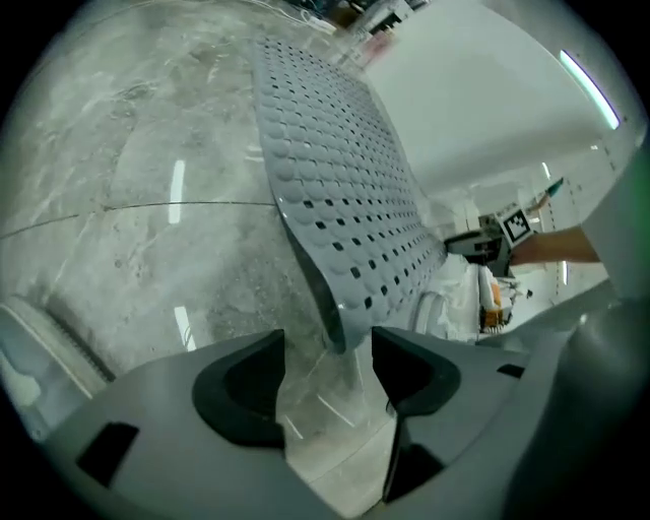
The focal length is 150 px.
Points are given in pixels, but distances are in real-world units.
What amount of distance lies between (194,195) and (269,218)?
0.07m

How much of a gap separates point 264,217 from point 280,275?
2.09 inches

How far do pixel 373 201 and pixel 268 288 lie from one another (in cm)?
19.0

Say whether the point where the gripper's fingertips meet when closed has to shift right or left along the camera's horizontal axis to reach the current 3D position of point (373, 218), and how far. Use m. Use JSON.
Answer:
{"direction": "right", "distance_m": 0.055}

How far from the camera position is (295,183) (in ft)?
0.48

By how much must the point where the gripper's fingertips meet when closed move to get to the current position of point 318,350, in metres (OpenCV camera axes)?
(-0.018, 0.044, 0.033)

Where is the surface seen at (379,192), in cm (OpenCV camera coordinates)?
(8.6, -10.7, 24.0)

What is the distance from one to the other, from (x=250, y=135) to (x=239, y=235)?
11.0 cm

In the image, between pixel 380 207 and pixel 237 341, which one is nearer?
pixel 237 341

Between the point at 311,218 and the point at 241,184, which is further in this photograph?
the point at 311,218

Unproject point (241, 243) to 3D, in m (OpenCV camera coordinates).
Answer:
(-0.070, -0.010, 0.113)

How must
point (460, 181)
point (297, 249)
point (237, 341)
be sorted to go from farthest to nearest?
point (460, 181) > point (297, 249) > point (237, 341)

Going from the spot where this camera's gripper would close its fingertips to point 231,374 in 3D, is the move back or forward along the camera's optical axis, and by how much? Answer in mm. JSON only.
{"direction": "back", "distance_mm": 65}

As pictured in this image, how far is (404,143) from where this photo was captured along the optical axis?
38.0 centimetres

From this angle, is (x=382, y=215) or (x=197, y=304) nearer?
(x=197, y=304)

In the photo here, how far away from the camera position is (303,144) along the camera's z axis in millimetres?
159

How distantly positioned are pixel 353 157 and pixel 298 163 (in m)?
0.11

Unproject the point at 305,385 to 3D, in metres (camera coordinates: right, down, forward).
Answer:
(-0.023, 0.131, 0.127)

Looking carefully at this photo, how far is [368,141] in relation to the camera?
25.7 centimetres

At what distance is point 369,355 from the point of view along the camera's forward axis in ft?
0.62

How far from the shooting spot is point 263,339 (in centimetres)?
7.6

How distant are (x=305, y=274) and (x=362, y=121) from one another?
0.34 m

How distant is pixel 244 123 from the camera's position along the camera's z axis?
0.12 metres

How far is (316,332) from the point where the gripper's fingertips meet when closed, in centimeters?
4.6

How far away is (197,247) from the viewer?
93 millimetres

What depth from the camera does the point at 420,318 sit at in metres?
0.28

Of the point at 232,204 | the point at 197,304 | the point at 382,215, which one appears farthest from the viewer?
the point at 382,215
